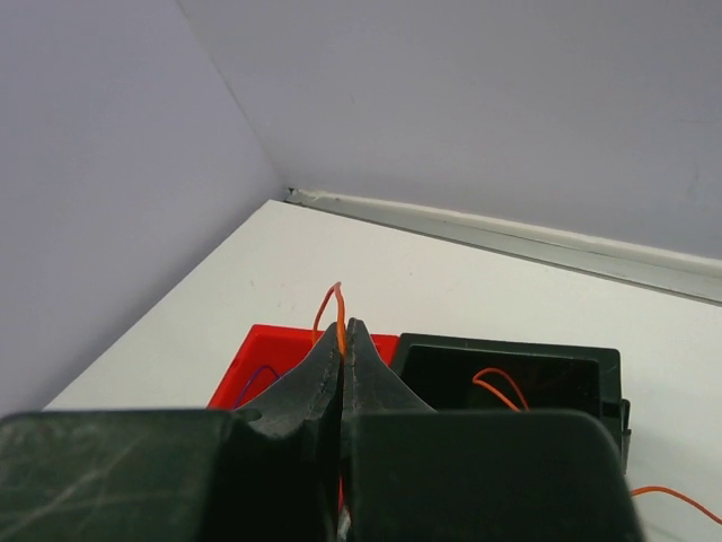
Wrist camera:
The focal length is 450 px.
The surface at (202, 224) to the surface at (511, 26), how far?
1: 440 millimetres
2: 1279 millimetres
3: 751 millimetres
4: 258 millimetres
1
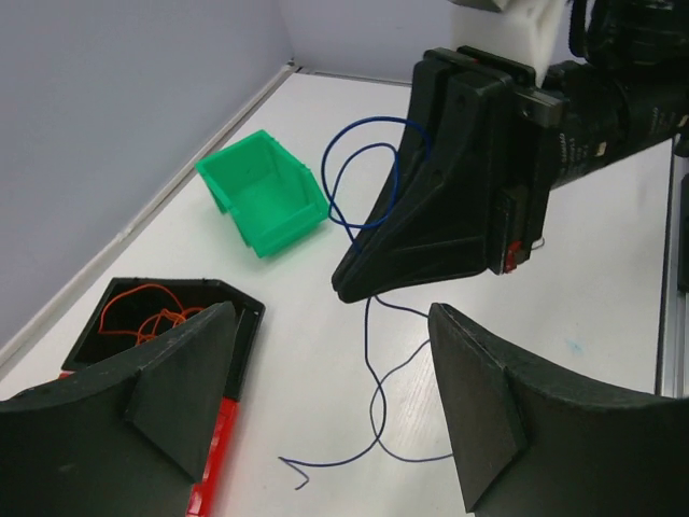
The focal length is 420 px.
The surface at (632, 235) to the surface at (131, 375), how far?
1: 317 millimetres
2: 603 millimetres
2
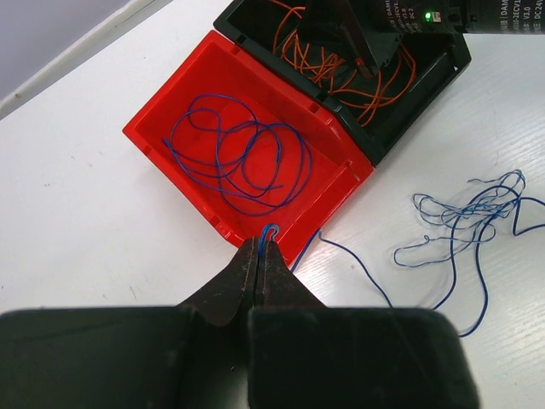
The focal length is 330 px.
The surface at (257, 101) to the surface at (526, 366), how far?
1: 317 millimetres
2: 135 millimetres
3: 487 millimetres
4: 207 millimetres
1
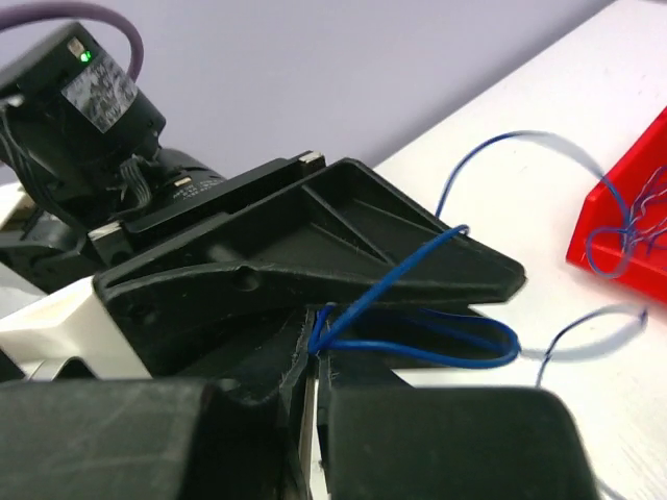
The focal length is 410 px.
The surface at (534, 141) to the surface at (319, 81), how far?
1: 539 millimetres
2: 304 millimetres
2
